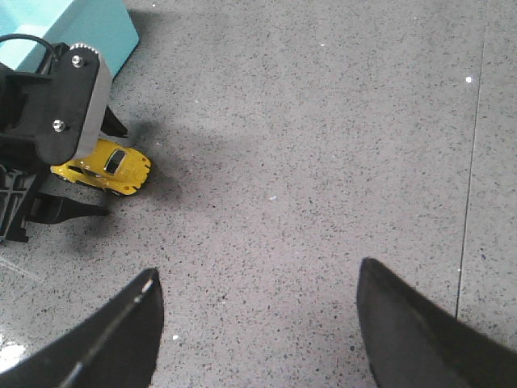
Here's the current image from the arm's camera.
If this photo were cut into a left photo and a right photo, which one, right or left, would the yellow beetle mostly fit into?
left
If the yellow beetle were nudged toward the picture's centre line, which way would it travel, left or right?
right
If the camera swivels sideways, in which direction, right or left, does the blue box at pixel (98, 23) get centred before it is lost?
left
